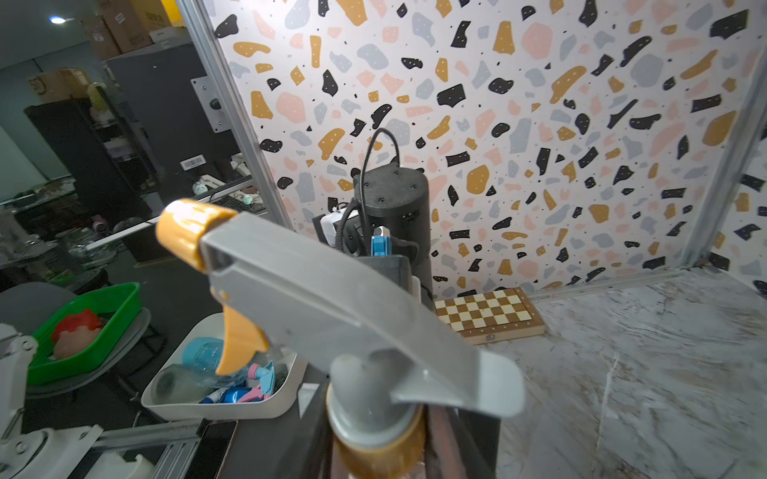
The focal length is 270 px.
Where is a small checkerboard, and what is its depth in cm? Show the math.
Location: (499, 315)
Endpoints: (486, 293), (493, 341)
Size in the image = √((493 − 486)² + (341 − 293)²) = 49 px
Real size ≈ 11.9 cm
Distance from the camera = focal length × real size / size in the image = 270 × 11.9 / 49 = 65.6 cm
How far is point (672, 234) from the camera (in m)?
0.685
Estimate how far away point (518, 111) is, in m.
0.568
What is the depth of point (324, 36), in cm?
50.8
